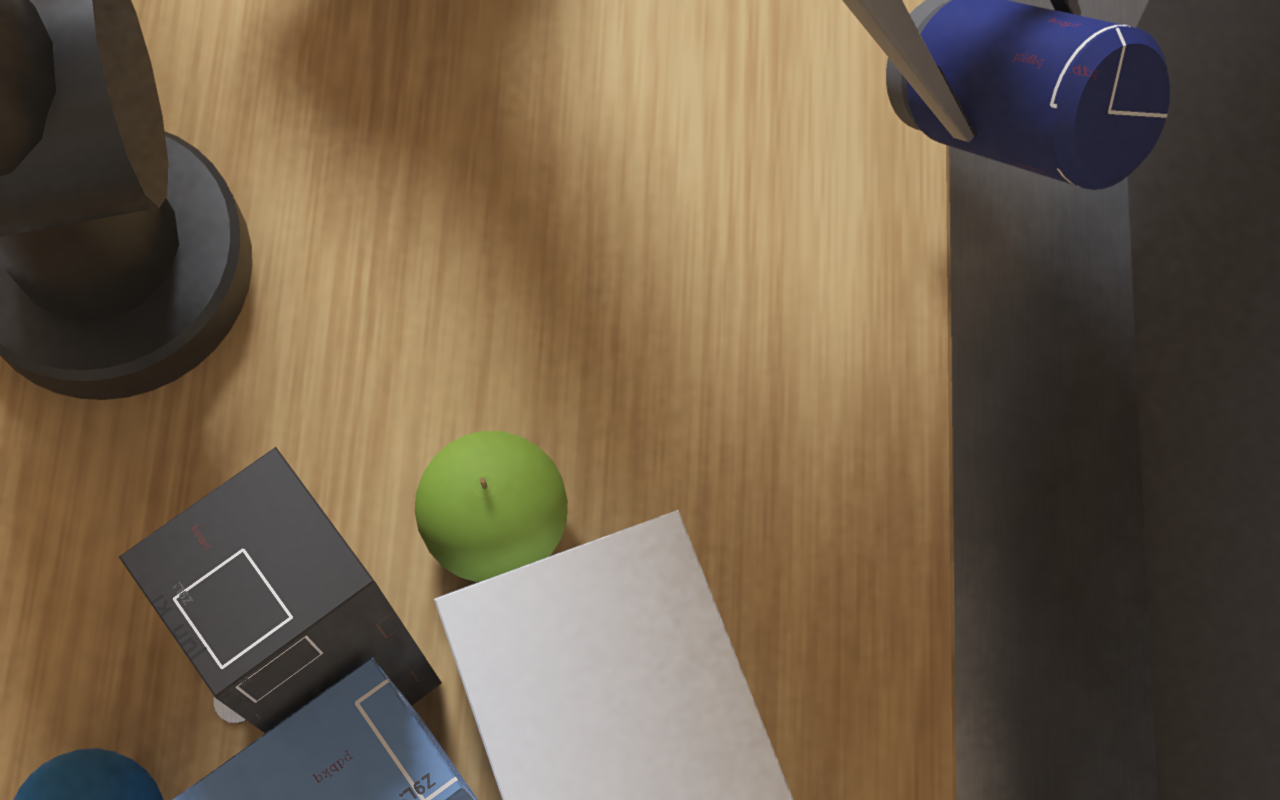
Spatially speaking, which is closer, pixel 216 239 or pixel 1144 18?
pixel 216 239

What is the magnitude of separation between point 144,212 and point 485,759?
295 millimetres

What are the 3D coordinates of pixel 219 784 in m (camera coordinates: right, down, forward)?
(-0.159, 0.145, 0.658)

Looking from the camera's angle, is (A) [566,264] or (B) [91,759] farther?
(A) [566,264]

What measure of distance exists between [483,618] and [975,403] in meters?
1.046

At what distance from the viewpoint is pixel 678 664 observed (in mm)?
750

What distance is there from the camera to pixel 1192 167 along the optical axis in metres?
1.564

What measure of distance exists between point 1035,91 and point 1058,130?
0.020m

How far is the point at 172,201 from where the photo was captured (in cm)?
85.6

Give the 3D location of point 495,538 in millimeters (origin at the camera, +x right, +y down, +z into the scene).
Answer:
(-64, 61, 773)

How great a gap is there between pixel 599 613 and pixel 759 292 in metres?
0.203

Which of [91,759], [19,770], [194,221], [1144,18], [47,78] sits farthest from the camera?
[1144,18]

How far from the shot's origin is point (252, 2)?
0.934 m

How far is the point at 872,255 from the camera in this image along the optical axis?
2.888 ft

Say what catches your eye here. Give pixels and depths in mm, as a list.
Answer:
- jar (1042, 88): 738 mm

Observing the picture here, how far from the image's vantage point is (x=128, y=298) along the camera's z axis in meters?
0.827

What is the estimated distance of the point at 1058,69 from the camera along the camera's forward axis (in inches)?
28.88

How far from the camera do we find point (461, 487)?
776mm
